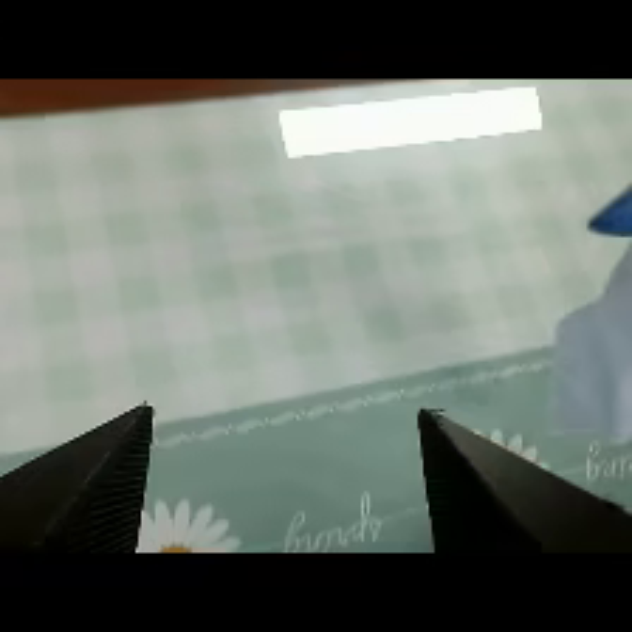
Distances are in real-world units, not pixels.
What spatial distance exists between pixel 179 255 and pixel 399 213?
0.24 m

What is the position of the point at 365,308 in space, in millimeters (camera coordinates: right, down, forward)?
(72, -18, 682)

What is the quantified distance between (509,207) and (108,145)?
436 mm

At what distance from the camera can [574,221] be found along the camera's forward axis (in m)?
0.76

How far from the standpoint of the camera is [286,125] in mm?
738

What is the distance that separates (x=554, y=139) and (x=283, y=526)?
0.54m

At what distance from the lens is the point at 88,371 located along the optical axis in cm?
61.6

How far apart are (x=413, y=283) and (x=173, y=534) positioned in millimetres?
340

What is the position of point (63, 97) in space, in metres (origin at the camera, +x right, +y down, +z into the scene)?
(-0.242, -0.241, 0.710)

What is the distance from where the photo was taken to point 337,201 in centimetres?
71.7

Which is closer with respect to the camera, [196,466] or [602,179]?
[196,466]

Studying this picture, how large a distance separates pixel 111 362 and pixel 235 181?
229mm

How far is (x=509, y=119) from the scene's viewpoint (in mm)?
790

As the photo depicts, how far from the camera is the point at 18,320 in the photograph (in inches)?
24.47

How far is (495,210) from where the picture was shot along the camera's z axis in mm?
747

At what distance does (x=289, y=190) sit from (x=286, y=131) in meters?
0.07

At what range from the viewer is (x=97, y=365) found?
0.62m

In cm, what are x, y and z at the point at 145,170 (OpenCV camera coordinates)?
(-15.2, -16.0, 69.3)

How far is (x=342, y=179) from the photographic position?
2.388 feet

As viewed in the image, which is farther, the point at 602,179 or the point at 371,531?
the point at 602,179
